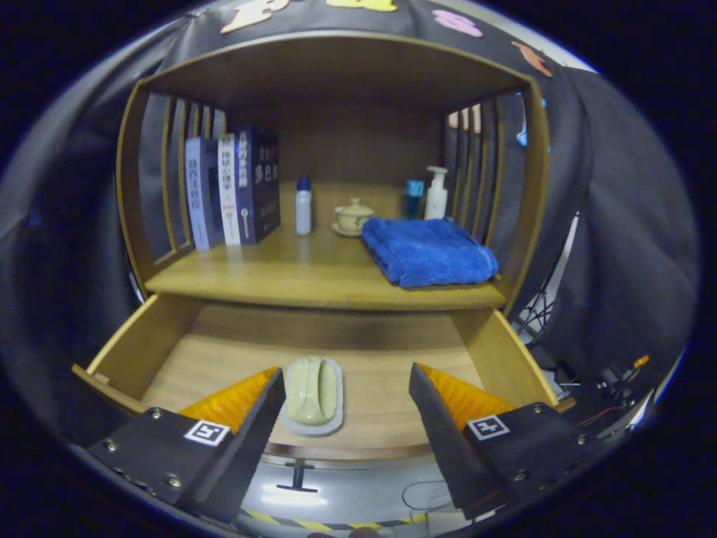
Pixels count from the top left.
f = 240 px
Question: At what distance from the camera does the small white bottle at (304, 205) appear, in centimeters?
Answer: 45.7

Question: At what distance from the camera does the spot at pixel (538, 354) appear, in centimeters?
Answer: 87.5

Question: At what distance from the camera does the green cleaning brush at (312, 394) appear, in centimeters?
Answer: 24.3

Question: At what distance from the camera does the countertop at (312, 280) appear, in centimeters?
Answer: 31.7

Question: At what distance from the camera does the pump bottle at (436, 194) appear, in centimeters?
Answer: 46.7

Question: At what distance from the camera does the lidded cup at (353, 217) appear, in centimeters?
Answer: 45.5

